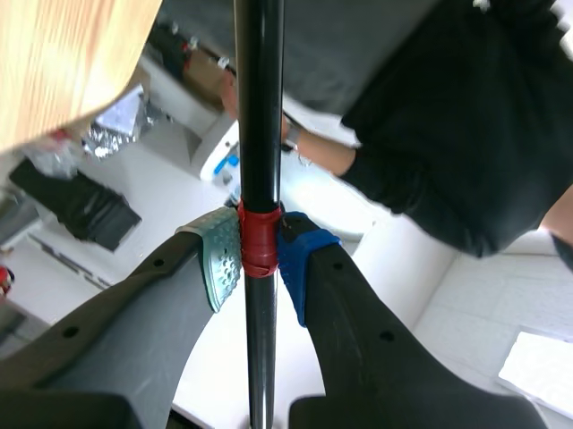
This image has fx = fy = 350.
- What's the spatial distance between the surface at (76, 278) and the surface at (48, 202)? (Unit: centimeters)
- About 47.2 centimeters, straight-line.
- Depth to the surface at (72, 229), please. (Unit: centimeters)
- 176.3 centimeters or so.
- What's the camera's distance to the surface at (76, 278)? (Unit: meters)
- The surface at (76, 278) sits about 1.952 meters away.
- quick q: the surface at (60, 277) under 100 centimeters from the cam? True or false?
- false
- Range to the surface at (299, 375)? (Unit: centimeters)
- It's about 242.0 centimeters away.
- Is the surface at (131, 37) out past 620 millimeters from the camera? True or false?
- false
